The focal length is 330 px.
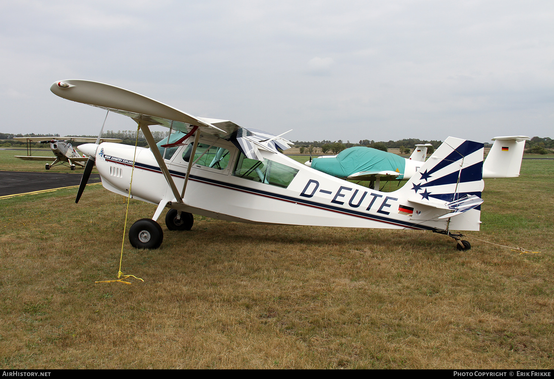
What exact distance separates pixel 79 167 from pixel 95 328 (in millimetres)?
24981

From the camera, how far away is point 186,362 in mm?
2961

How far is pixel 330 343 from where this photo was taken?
3357 mm

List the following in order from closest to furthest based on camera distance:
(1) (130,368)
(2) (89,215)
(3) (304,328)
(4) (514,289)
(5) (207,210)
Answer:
1. (1) (130,368)
2. (3) (304,328)
3. (4) (514,289)
4. (5) (207,210)
5. (2) (89,215)

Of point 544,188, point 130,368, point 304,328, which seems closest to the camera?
point 130,368

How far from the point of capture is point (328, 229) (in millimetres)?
8695

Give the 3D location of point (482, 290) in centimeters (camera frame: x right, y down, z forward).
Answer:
(296, 146, 471)

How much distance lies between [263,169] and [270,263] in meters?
2.06

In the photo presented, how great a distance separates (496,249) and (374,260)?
2787mm

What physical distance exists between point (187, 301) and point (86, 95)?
2832mm

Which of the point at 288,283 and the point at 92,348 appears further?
the point at 288,283

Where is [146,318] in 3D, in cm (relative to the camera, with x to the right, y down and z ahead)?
(-150, 147, 374)

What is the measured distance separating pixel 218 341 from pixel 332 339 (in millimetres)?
1196

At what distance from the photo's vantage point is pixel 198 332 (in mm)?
3469

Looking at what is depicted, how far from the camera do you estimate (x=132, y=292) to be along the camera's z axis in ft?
14.4

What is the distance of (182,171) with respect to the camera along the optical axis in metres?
6.86

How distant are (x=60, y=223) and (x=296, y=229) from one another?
5933 millimetres

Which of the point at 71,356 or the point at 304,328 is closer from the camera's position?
the point at 71,356

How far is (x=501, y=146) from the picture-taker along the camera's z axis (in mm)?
13562

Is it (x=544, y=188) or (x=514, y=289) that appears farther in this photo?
(x=544, y=188)

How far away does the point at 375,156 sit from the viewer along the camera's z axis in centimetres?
1596

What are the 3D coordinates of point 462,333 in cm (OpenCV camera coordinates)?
(206, 159, 362)

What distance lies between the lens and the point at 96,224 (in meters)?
8.23
